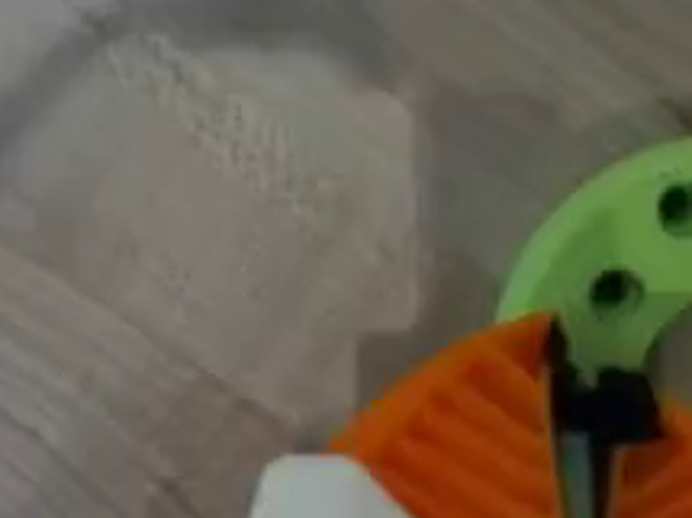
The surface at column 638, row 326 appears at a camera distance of 20 cm.
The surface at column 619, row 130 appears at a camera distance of 21 cm.
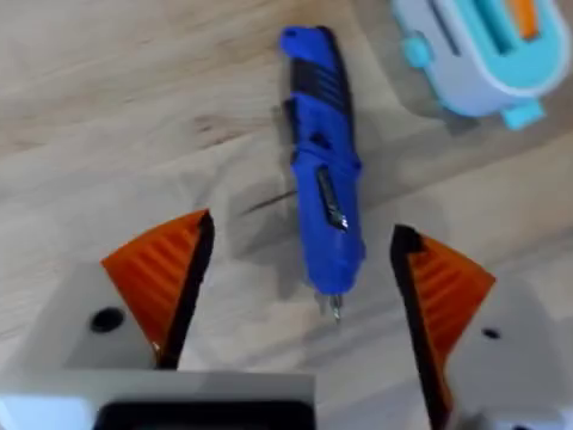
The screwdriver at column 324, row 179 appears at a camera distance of 32 cm.
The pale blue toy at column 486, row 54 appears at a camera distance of 27 cm.
